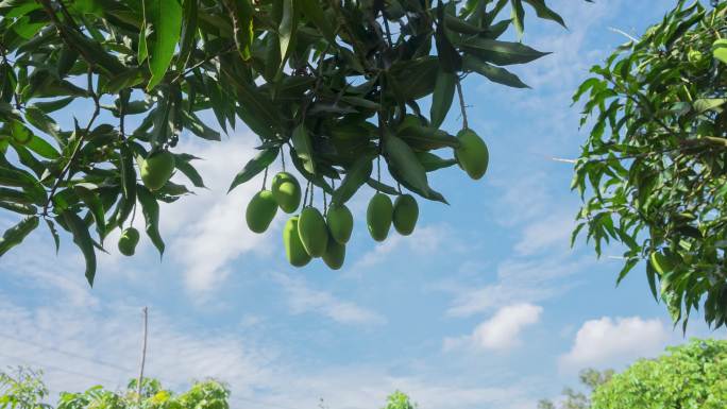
> Using depth, how far is the spot at (162, 17) from the green mango at pixel (293, 244) in cm?
87
> Using depth, how far is the green leaf at pixel (502, 51) from the thin twig at pixel (78, 143) in cm?
101
> Using depth, how far is the glossy green leaf at pixel (82, 242) from the spot at (418, 137) in cm?
90
> Using depth, how far is the spot at (379, 5) from the spot at (250, 105) in cm?
34
> What's the z-distance of the glossy green leaf at pixel (82, 242) from the camera in cm?
257
> Seen from the camera, which is farther off, the thin twig at pixel (78, 143) or the green leaf at pixel (502, 51)?
thin twig
